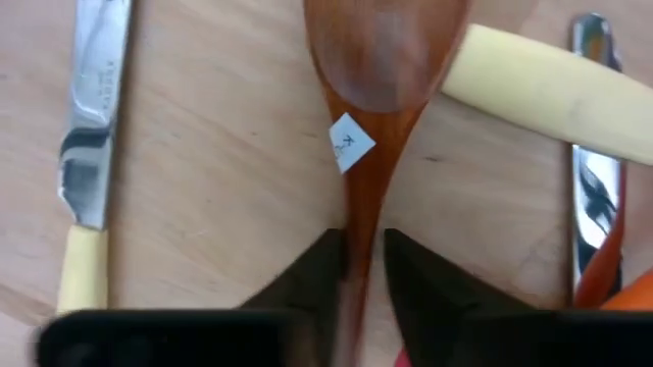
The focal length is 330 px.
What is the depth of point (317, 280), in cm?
6.8
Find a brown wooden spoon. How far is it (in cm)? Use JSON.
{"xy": [380, 61], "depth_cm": 7.9}
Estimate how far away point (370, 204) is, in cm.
8.6
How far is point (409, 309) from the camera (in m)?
0.080
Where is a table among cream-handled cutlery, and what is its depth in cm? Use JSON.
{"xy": [204, 204], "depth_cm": 8.4}
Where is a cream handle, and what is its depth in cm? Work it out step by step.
Position in the image: (541, 93)
Endpoints: (544, 134), (572, 54)
Span in pixels = √((572 - 544)² + (134 - 54)²) = 85 px
Actual span ≈ 1.7 cm
Distance from the camera = focal length · actual span / span in pixels = 330 · 1.7 / 85 = 6.6 cm
